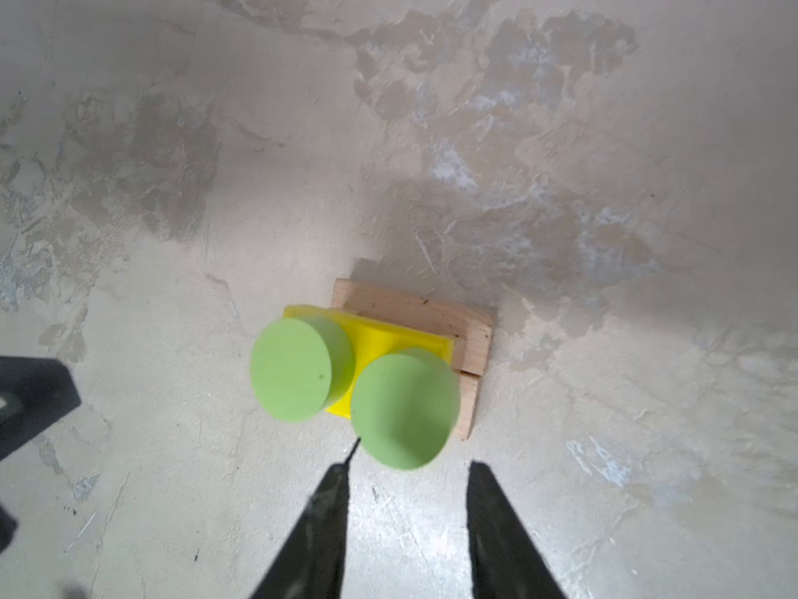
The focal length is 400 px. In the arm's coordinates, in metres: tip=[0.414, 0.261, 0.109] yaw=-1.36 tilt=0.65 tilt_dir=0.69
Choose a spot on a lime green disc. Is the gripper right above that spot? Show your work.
Lime green disc: pixel (406, 410)
Spot straight below the gripper: (422, 469)
Gap right in the image ≈ -0.004 m
Gap up in the image ≈ 0.014 m
Image right, in the arm's axes = (cos(yaw), sin(yaw)) = (cos(-1.36), sin(-1.36)) = (0.209, -0.978)
Image up, in the arm's axes = (-sin(yaw), cos(yaw)) = (0.978, 0.209)
Move = gap right · image right + gap up · image up = -0.004 · (0.209, -0.978) + 0.014 · (0.978, 0.209) = (0.013, 0.007) m
Target = tip + move = (0.414, 0.261) + (0.013, 0.007) = (0.427, 0.268) m
Length of the move = √(0.013² + 0.007²) = 0.015 m
Lined up (within 0.02 m)? 0.015 < 0.02, so yes
